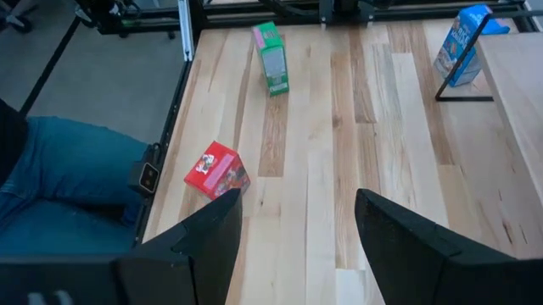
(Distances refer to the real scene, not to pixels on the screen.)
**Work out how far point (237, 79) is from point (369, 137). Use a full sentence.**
The actual distance between point (237, 79) and point (369, 137) is close to 31.0 cm.

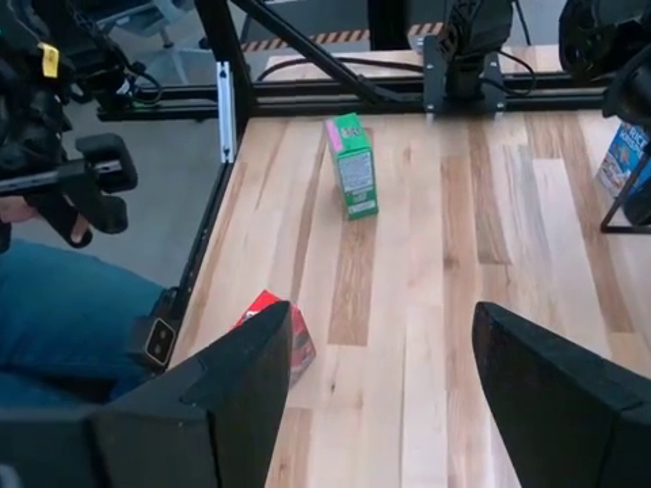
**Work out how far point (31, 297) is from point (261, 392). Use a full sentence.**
The actual distance between point (31, 297) and point (261, 392) is close to 72.5 cm.

